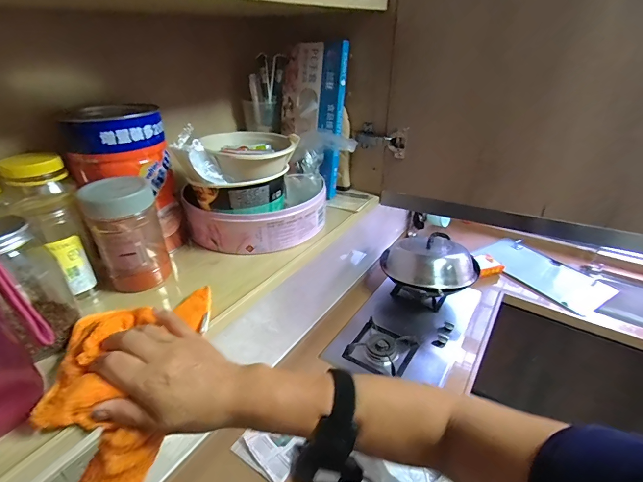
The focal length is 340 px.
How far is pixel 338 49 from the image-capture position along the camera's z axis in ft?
1.989

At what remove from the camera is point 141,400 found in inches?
11.67

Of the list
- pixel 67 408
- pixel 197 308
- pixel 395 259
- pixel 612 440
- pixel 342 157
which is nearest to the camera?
pixel 612 440

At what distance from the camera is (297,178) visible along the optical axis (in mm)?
619

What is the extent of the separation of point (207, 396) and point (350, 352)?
1.070 metres

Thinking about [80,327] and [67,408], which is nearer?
[67,408]

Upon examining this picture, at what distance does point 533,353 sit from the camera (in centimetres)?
218.2

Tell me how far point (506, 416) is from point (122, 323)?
39.7 cm

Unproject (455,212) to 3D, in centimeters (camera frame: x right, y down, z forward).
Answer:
(25.7, -5.5, 65.5)

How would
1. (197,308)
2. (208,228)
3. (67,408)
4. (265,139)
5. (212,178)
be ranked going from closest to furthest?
(67,408)
(197,308)
(212,178)
(208,228)
(265,139)

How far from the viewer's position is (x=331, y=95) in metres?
0.639

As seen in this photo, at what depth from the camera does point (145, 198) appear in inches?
16.77

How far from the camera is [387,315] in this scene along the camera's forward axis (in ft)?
5.184

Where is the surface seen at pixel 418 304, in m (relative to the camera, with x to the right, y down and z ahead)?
(0.465, 0.304, 1.627)

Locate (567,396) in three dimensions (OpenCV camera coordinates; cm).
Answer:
(154.9, 97.9, 213.9)

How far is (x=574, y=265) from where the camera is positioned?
1.908 m

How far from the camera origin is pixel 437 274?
140.6cm

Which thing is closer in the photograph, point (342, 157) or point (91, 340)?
point (91, 340)

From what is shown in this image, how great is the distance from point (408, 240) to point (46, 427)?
147.0cm

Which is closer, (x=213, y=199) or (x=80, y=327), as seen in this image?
(x=80, y=327)

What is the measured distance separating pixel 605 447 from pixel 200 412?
31.0 cm

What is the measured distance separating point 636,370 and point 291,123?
227.6 cm

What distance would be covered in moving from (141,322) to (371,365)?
1049mm
